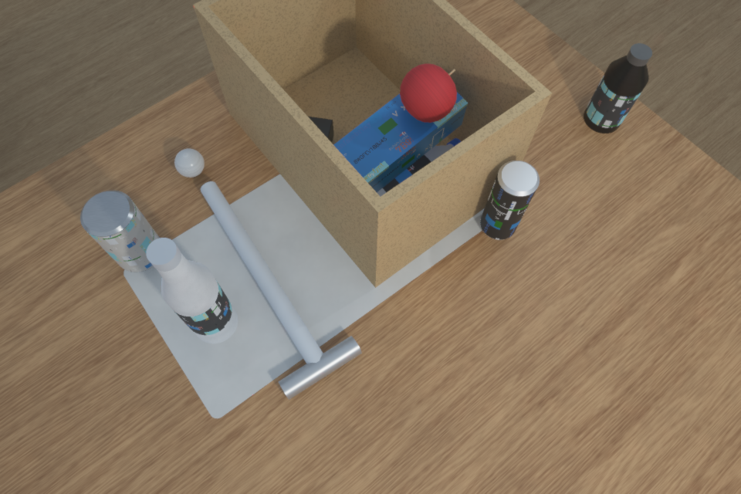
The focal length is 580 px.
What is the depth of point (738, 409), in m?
0.744
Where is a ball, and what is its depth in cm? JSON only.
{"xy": [189, 163], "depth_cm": 85.2}
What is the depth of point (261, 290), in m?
0.808
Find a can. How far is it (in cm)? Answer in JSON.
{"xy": [119, 228], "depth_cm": 71.4}
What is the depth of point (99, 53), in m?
1.844
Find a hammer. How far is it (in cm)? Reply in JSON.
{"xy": [280, 303], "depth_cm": 77.4}
